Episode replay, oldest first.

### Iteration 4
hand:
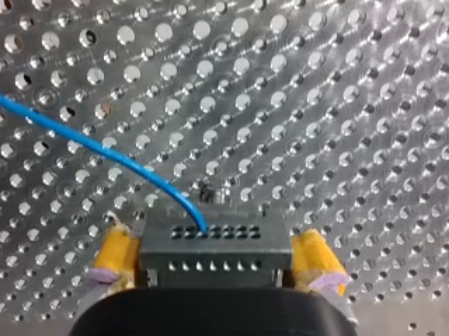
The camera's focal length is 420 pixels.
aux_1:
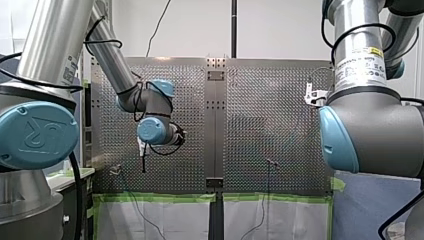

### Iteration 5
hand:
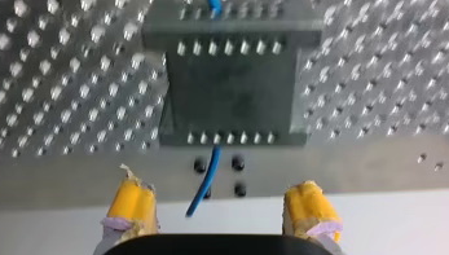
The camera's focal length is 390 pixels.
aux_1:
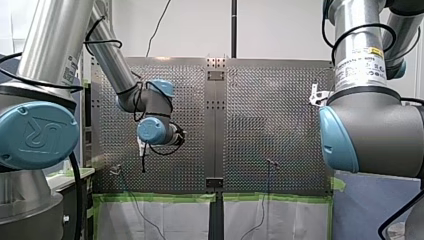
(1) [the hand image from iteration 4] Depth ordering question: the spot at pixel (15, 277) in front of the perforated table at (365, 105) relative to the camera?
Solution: No
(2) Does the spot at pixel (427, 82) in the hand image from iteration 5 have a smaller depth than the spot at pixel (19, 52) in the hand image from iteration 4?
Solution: No
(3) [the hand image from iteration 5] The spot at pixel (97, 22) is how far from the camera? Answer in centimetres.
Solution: 23.4
